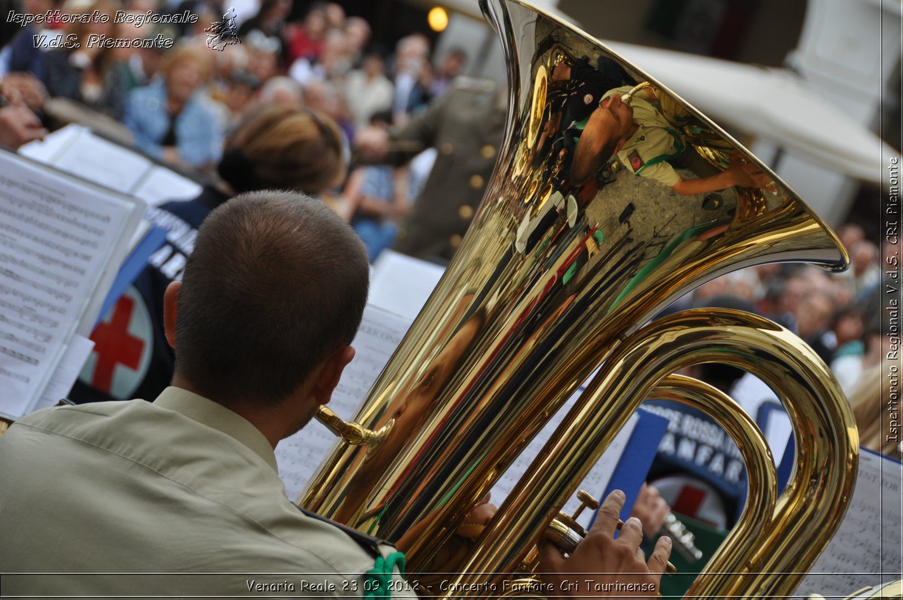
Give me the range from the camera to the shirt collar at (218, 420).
96 centimetres
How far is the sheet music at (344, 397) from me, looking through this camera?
145 centimetres
